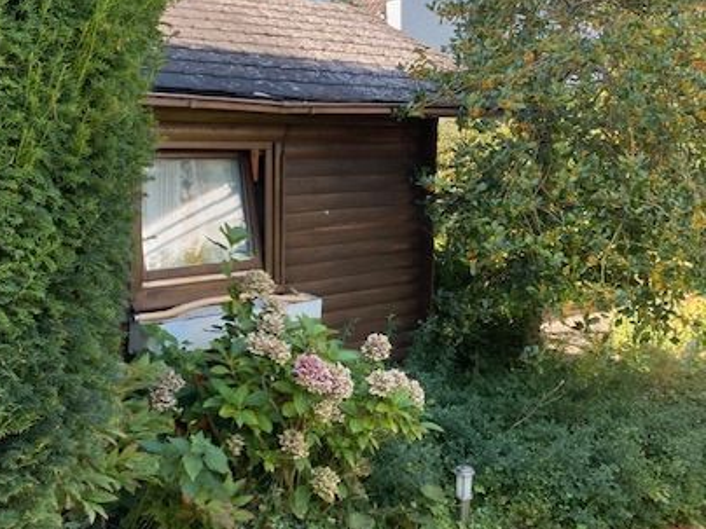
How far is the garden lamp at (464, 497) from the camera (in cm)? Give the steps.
Edges: (464, 464), (464, 522)
Actual size ≈ 33.9 cm
Size in pixels = 522 − 464 = 58 px
Focal length ≈ 760 px
Depth = focal length × actual size ÷ size in pixels = 760 × 33.9 ÷ 58 = 444.2 cm
